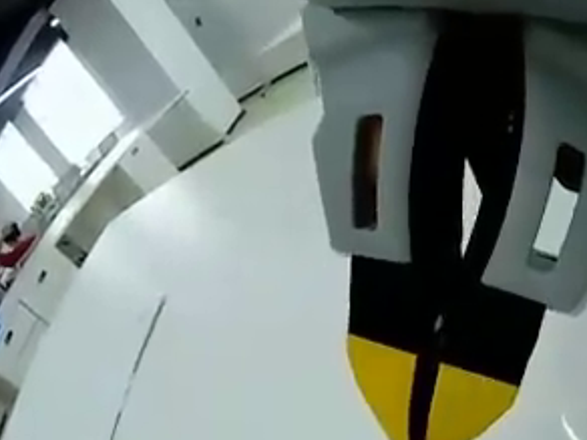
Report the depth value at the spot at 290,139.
69.6 centimeters.
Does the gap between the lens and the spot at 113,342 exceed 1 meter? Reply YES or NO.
NO.
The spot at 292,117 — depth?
78.7 centimeters.
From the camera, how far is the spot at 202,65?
410.6 centimeters.
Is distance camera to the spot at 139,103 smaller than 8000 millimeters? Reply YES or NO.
YES.
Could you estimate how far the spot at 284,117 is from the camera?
82.6 centimeters.
